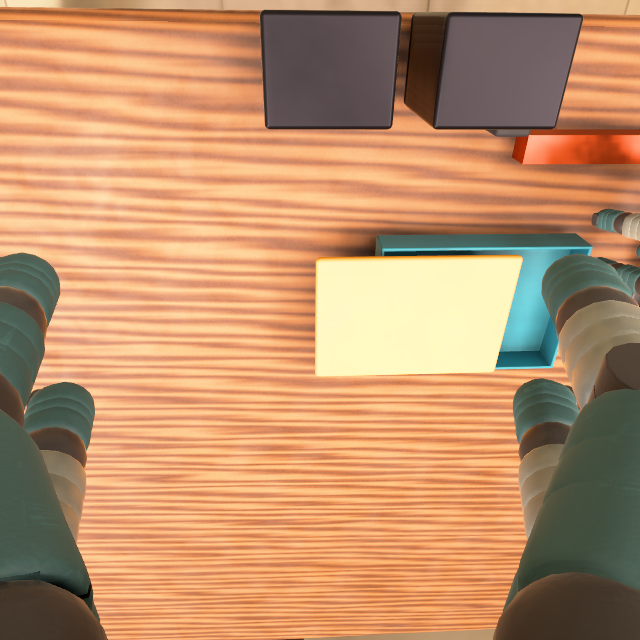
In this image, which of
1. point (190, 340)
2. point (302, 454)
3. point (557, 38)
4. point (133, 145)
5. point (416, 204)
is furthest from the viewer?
point (302, 454)

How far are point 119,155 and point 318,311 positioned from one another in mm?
203

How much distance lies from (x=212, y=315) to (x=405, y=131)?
24.1 cm

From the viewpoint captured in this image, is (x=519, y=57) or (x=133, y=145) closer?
(x=519, y=57)

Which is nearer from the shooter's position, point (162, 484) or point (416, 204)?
point (416, 204)

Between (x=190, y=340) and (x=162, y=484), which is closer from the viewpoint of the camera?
(x=190, y=340)

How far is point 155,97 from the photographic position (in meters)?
0.366

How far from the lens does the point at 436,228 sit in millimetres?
434

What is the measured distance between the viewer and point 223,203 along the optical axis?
1.353ft

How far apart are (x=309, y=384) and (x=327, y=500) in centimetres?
19.5

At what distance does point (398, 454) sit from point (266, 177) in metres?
0.364

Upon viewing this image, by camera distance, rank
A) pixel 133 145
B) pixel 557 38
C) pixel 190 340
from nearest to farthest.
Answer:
pixel 557 38, pixel 133 145, pixel 190 340

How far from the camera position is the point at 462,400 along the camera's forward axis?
54.7cm

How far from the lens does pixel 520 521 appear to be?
0.673m

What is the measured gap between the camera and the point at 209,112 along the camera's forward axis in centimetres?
37.4

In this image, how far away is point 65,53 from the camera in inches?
13.70

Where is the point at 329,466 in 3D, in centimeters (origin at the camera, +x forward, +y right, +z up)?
(59.3, 1.2, -17.9)

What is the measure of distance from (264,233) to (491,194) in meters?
0.200

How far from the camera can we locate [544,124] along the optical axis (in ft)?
0.957

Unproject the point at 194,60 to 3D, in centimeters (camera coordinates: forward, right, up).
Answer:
(35.4, -9.2, 18.9)

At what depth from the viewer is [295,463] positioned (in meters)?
0.587

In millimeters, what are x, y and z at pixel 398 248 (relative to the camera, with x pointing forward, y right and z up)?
(402, 65, 59)

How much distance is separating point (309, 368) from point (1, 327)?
0.432 meters
